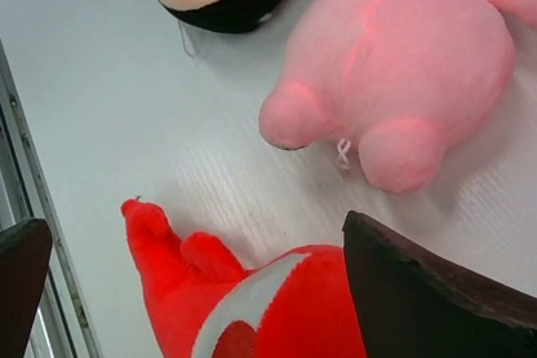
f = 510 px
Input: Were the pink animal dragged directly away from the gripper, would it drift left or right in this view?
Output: Right
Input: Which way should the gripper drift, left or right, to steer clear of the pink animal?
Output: Left
